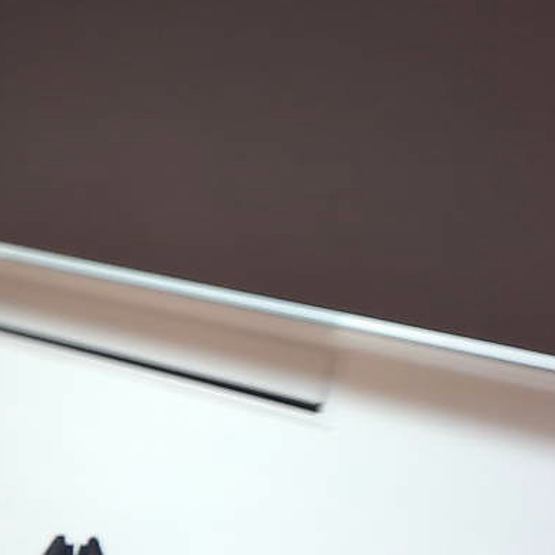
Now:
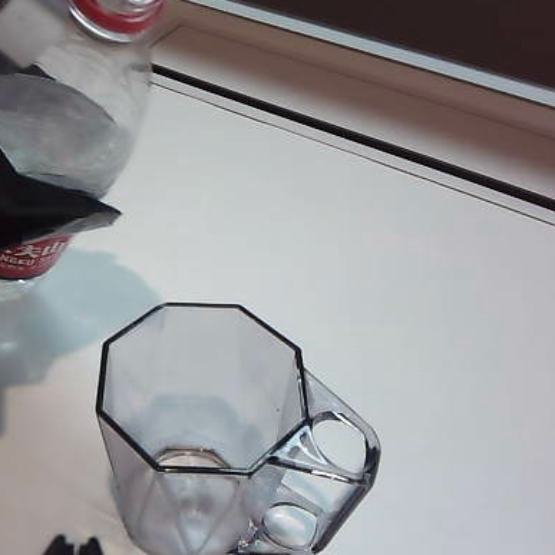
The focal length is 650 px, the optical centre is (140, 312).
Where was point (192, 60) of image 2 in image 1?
[2, 310]
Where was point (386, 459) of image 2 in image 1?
out of view
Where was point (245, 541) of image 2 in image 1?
out of view
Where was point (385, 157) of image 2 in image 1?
[175, 381]
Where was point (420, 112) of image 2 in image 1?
[203, 335]
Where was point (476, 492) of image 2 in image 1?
out of view
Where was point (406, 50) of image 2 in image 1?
[185, 283]
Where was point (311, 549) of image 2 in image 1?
out of view
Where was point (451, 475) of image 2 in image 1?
out of view
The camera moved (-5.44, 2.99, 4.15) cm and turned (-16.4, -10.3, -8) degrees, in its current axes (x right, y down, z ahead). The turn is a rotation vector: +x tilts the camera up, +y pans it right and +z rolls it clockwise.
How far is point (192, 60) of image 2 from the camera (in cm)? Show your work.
Match in image 1: (2, 310)
Lens distortion: small
Corrected for the turn = (2, 310) rotated by (16.4, 10.3, 8) degrees = (133, 109)
Shift in x = 133 - 192 = -59 px
Pixels from centre = 133 - 140 = -7 px
Depth = (focal length * move right - pixels from centre * move ahead) / shift = (650 * (-5.44) - (-7) * 4.15) / (-59) = (-3536 - (-29.05)) / (-59) = -3506.95 / (-59) = 59.4 cm
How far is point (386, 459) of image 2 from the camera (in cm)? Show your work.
Match in image 1: out of view, so can't triangulate
Depth: about 32.8 cm
